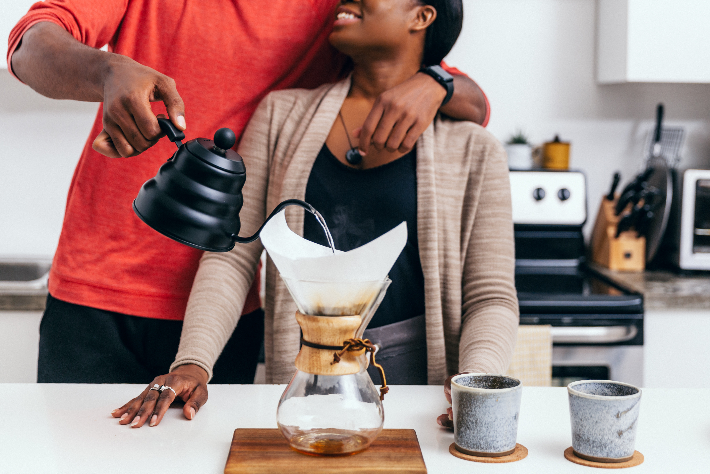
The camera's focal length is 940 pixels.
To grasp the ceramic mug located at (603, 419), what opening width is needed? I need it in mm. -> ~81 mm
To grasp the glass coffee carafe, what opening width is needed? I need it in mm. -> ~104 mm
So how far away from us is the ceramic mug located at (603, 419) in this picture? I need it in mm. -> ~1132 mm
